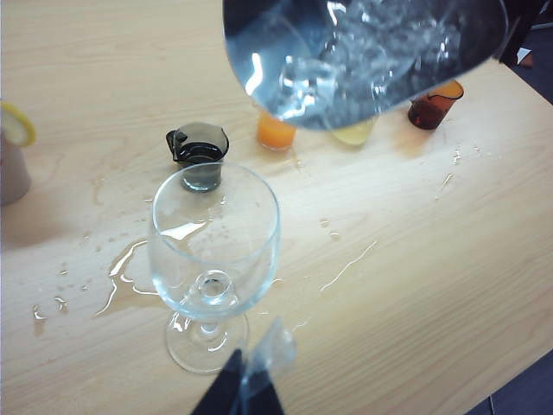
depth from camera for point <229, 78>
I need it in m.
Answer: Maybe 0.579 metres.
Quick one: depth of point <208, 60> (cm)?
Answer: It's about 59.4 centimetres away.
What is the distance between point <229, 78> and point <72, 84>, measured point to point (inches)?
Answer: Just about 8.2 inches.
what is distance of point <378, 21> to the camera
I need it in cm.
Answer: 21.0 centimetres, roughly.
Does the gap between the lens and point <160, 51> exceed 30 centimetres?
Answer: Yes
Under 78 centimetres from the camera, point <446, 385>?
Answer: Yes
